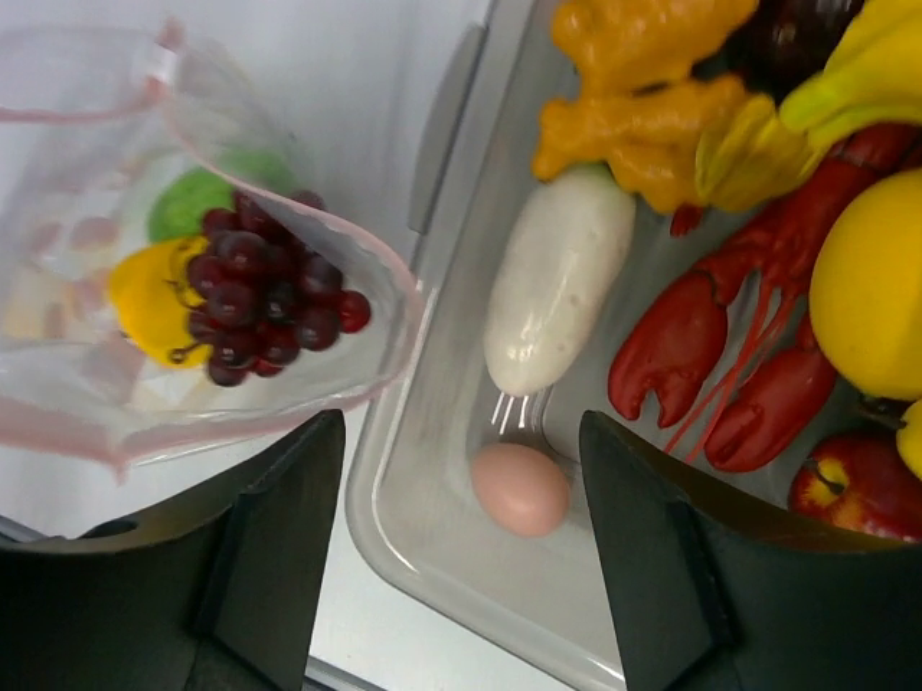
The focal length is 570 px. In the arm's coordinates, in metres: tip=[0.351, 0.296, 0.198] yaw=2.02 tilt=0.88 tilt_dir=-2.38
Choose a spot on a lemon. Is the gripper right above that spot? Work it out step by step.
Lemon: pixel (866, 287)
Going straight down, the gripper lands at: (579, 369)
Gap right in the image ≈ 0.117 m
Gap up in the image ≈ 0.038 m
Image right, in the arm's axes = (cos(yaw), sin(yaw)) = (cos(2.02), sin(2.02)) = (-0.434, 0.901)
Image up, in the arm's axes = (-sin(yaw), cos(yaw)) = (-0.901, -0.434)
Move = gap right × image right + gap up × image up = 0.117 × (-0.434, 0.901) + 0.038 × (-0.901, -0.434) = (-0.085, 0.089) m
Goal = tip + move = (0.351, 0.296) + (-0.085, 0.089) = (0.266, 0.385) m
Length of the move = √((-0.085)² + 0.089²) = 0.123 m
Lined up (within 0.02 m)? 0.123 ≥ 0.02, so no
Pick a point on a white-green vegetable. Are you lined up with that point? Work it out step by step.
White-green vegetable: pixel (571, 236)
Going straight down, the gripper lands at: (579, 369)
Gap right in the image ≈ 0.005 m
Gap up in the image ≈ 0.068 m
Image right, in the arm's axes = (cos(yaw), sin(yaw)) = (cos(2.02), sin(2.02)) = (-0.434, 0.901)
Image up, in the arm's axes = (-sin(yaw), cos(yaw)) = (-0.901, -0.434)
Move = gap right × image right + gap up × image up = 0.005 × (-0.434, 0.901) + 0.068 × (-0.901, -0.434) = (-0.063, -0.025) m
Goal = tip + move = (0.351, 0.296) + (-0.063, -0.025) = (0.288, 0.271) m
Length of the move = √((-0.063)² + (-0.025)²) = 0.068 m
Lined up (within 0.02 m)? 0.068 ≥ 0.02, so no
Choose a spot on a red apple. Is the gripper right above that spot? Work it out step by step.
Red apple: pixel (856, 485)
Going straight down, the gripper lands at: (579, 369)
Gap right in the image ≈ 0.122 m
Gap up in the image ≈ -0.041 m
Image right, in the arm's axes = (cos(yaw), sin(yaw)) = (cos(2.02), sin(2.02)) = (-0.434, 0.901)
Image up, in the arm's axes = (-sin(yaw), cos(yaw)) = (-0.901, -0.434)
Move = gap right × image right + gap up × image up = 0.122 × (-0.434, 0.901) + (-0.041) × (-0.901, -0.434) = (-0.016, 0.128) m
Goal = tip + move = (0.351, 0.296) + (-0.016, 0.128) = (0.335, 0.424) m
Length of the move = √((-0.016)² + 0.128²) = 0.129 m
Lined up (within 0.02 m)? 0.129 ≥ 0.02, so no
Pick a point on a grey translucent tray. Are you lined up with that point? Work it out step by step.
Grey translucent tray: pixel (529, 593)
Going straight down, the gripper lands at: (579, 369)
Gap right in the image ≈ -0.014 m
Gap up in the image ≈ -0.107 m
Image right, in the arm's axes = (cos(yaw), sin(yaw)) = (cos(2.02), sin(2.02)) = (-0.434, 0.901)
Image up, in the arm's axes = (-sin(yaw), cos(yaw)) = (-0.901, -0.434)
Move = gap right × image right + gap up × image up = -0.014 × (-0.434, 0.901) + (-0.107) × (-0.901, -0.434) = (0.102, 0.034) m
Goal = tip + move = (0.351, 0.296) + (0.102, 0.034) = (0.453, 0.330) m
Length of the move = √(0.102² + 0.034²) = 0.108 m
Lined up (within 0.02 m)? 0.108 ≥ 0.02, so no
